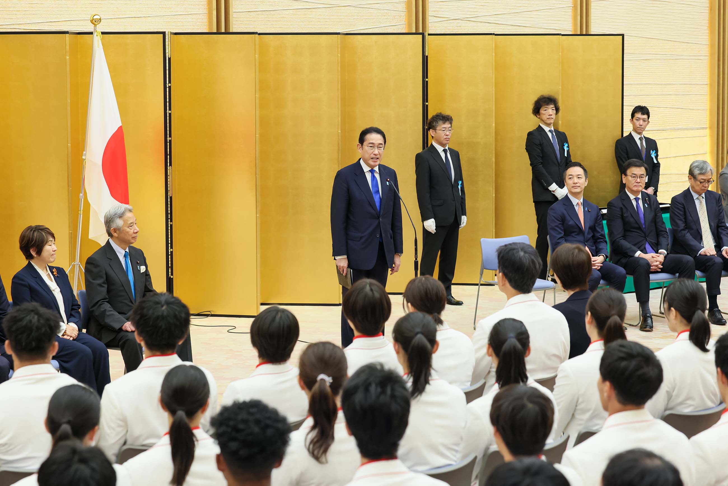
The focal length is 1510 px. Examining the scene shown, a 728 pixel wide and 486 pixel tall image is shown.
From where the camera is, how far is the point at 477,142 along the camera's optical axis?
48.6ft

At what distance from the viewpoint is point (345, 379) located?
4.56 metres

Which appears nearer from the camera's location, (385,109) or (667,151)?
(385,109)

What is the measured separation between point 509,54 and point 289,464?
11148mm

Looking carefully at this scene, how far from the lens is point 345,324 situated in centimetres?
983

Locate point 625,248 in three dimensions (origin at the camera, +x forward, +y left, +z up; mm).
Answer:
(11961, -2073, -43)

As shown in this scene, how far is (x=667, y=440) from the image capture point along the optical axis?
3.93 meters

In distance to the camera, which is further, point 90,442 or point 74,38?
point 74,38

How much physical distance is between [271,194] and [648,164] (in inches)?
152

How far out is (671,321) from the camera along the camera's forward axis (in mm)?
5914

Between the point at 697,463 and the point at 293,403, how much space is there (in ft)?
5.34

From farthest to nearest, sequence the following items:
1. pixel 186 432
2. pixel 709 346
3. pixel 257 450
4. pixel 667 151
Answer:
pixel 667 151
pixel 709 346
pixel 186 432
pixel 257 450

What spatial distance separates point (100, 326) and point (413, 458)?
4452mm

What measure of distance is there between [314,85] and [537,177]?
250 centimetres

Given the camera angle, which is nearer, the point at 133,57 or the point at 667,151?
the point at 133,57

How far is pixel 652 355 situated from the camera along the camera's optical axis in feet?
13.6

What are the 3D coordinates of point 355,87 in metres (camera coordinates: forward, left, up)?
(13.98, 0.08, 1.44)

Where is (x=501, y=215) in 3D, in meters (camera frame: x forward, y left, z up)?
(15.30, -1.40, 0.27)

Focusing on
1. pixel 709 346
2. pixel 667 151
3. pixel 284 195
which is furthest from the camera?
pixel 667 151

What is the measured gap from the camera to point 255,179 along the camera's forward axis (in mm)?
12641

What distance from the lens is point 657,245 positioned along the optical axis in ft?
40.6

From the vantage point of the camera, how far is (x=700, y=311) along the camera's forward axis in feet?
18.4

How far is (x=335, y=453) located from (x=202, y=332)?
7753 millimetres
